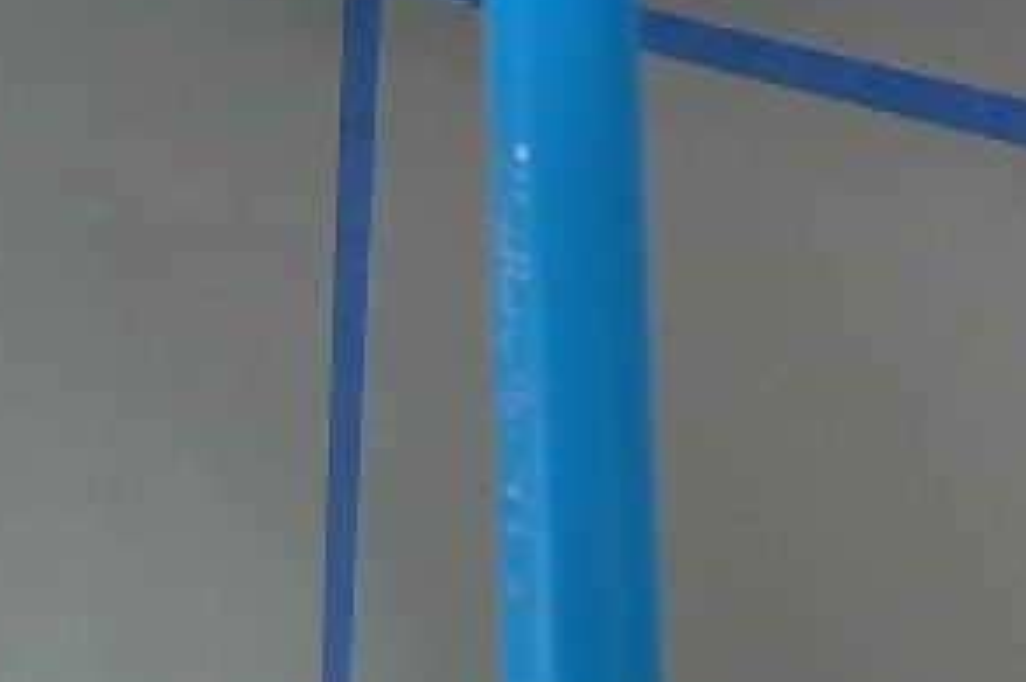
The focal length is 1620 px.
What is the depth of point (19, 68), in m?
0.450
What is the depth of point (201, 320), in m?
0.462
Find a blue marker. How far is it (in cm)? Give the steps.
Pixel: (579, 620)
Edges: (498, 455), (649, 449)
Size in the image = sqrt((649 - 498)^2 + (455 - 449)^2) = 151 px
Physical size ≈ 1.4 cm
Distance = focal length * physical size / size in the image = 1620 * 1.4 / 151 = 15.0 cm
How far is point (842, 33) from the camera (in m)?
0.338
